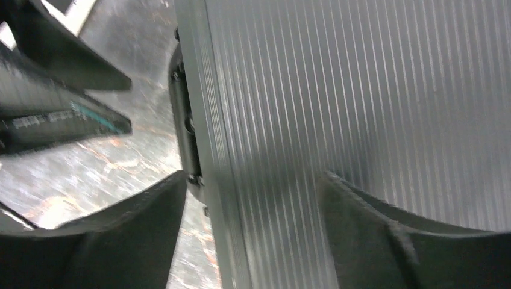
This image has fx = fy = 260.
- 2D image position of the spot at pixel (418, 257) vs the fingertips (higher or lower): lower
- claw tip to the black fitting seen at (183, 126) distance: 0.124 m
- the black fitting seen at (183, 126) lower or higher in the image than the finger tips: higher
